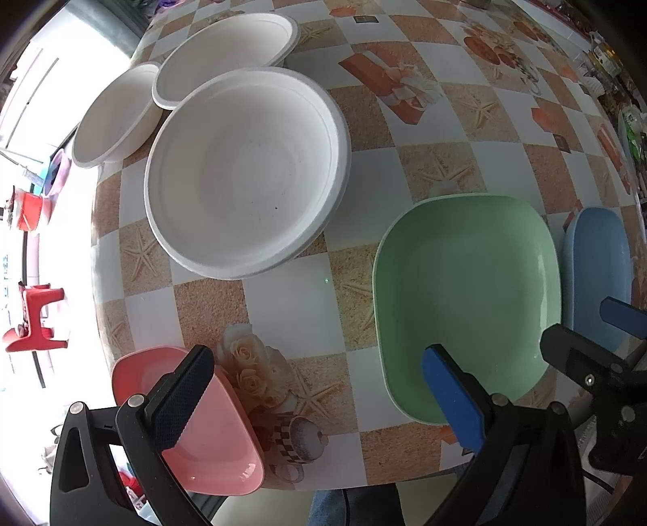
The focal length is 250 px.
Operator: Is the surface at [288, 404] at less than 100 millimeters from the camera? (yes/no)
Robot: no
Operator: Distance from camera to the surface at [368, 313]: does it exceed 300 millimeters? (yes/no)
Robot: no
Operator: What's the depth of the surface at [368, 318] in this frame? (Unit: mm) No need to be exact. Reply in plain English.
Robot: I'd say 220 millimeters.
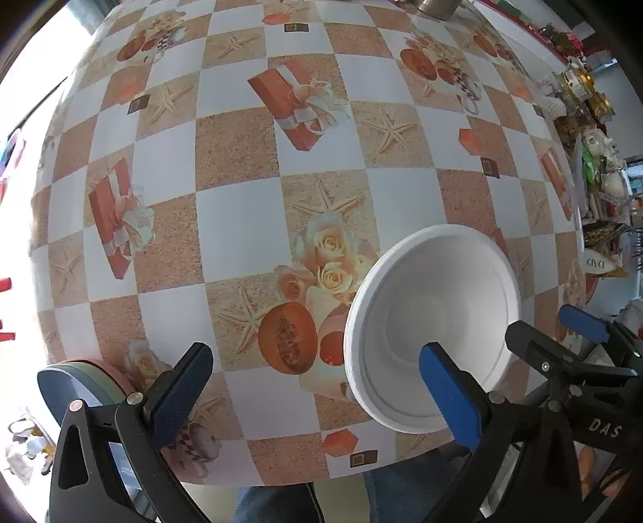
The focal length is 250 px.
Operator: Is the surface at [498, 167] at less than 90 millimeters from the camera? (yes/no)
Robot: no
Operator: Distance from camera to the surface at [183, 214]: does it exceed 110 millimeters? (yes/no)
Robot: yes
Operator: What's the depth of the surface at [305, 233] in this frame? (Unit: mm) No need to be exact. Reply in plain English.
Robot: I'd say 170 millimeters.
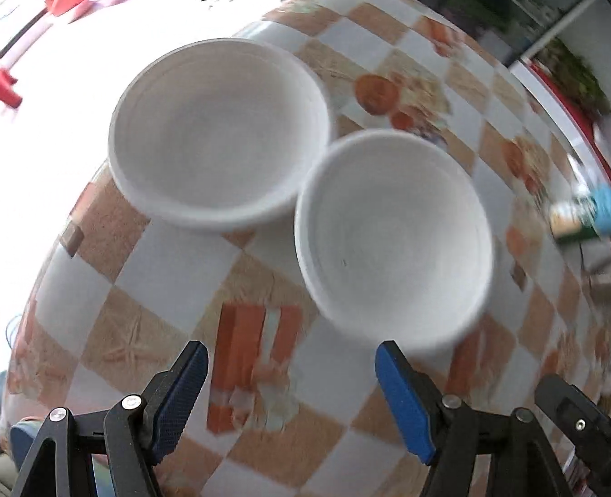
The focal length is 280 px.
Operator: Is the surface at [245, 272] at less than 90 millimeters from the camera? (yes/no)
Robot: no
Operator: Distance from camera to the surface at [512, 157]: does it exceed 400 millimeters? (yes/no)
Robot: no
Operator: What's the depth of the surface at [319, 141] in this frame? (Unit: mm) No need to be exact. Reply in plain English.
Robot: I'd say 172 millimeters.
